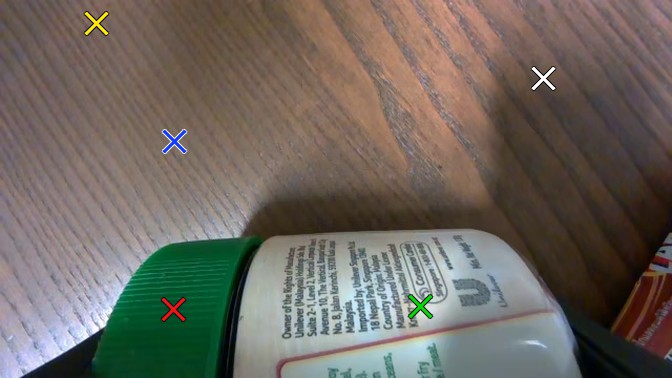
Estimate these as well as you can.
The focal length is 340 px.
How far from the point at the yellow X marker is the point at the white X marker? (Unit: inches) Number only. 6.6
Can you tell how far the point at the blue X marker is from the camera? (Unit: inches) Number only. 4.9
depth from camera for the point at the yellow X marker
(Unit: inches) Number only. 5.1
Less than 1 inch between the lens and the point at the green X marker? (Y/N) N
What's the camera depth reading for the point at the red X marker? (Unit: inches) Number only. 2.6
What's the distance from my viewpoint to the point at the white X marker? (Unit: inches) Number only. 4.8
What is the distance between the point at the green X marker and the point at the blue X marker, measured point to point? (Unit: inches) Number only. 4.1
